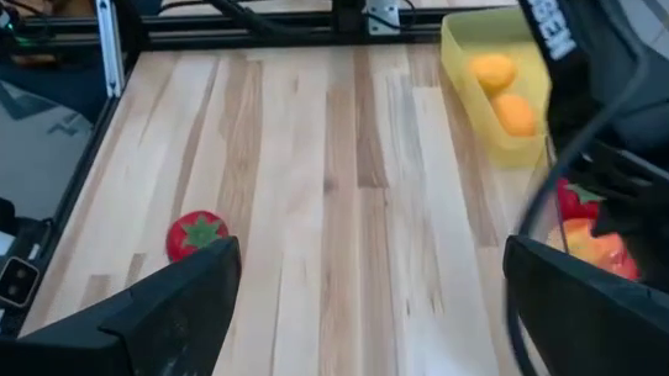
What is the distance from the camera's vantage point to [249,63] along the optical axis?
2.168ft

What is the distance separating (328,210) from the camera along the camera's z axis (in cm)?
49.1

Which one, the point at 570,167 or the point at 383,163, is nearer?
the point at 570,167

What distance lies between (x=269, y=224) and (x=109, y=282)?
0.190 m

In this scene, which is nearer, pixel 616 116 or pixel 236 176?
pixel 616 116

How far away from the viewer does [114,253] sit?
469mm

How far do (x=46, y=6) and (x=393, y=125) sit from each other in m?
0.764

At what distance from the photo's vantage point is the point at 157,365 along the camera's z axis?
0.066 metres

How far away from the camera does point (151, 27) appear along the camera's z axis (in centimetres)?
72.6

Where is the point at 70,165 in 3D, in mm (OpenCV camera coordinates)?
(-419, -35, 630)

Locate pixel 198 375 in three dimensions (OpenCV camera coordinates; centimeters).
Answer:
(-2.8, 3.9, 8.2)

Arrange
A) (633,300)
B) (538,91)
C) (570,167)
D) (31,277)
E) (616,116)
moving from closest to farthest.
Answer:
(633,300)
(616,116)
(570,167)
(31,277)
(538,91)

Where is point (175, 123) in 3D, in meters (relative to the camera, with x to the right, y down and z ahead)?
(-0.234, -0.094, 0.587)

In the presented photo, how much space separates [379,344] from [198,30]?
24.55 inches

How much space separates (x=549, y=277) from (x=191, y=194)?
19.15 inches

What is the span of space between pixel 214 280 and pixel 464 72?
1.761 feet

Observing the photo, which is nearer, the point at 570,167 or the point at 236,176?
the point at 570,167

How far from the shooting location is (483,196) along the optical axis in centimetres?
49.4

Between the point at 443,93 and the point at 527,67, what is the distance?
14.9 centimetres

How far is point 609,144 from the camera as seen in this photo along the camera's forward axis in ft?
0.734

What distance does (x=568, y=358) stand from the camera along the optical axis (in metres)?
0.081

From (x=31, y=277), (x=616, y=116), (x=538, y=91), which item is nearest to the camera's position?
(x=616, y=116)

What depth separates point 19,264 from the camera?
0.420 metres
